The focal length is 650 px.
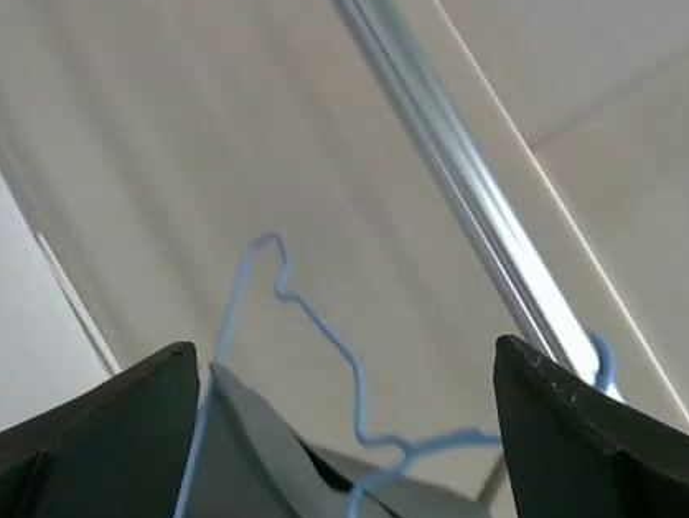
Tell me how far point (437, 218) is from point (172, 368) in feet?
1.643

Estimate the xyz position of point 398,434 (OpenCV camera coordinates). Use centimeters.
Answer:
(5.5, 17.9, 66.1)

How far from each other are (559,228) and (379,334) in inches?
8.56

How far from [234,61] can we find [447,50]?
223 mm

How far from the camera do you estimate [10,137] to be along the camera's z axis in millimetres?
839

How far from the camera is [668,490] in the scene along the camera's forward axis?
6.3 cm

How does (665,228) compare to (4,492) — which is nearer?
(4,492)

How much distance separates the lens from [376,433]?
67.3 cm

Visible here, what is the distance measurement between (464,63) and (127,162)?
1.299 ft

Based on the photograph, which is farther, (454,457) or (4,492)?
(454,457)

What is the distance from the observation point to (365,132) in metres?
0.625

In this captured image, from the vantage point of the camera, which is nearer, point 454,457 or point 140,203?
point 454,457

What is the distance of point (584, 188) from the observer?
26.20 inches

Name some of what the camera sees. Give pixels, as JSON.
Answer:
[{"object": "light-blue hanger", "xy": [360, 400]}, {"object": "rail", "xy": [432, 116]}]

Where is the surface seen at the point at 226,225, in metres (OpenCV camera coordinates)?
(-0.127, -0.036, 0.713)

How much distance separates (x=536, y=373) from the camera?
115 mm

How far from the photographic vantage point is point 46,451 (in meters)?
0.085

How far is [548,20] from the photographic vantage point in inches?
25.52
